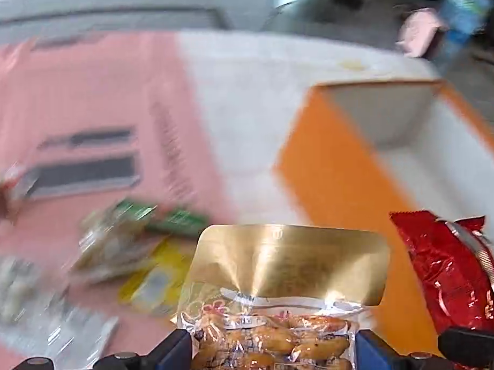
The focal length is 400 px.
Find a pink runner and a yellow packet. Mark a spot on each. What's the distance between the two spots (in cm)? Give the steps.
Pink runner: pixel (29, 94), depth ~ 38.6 cm
Yellow packet: pixel (151, 290), depth ~ 30.7 cm
Difference in the image plane ~ 29.0 cm
Depth difference = 38.6 - 30.7 = 7.9 cm
Straight-line distance = sqrt(difference in the image plane**2 + depth difference**2) = sqrt(29.0**2 + 7.9**2) = 30.1 cm
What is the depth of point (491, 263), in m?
0.189
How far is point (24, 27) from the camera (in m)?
1.068
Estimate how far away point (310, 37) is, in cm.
150.9
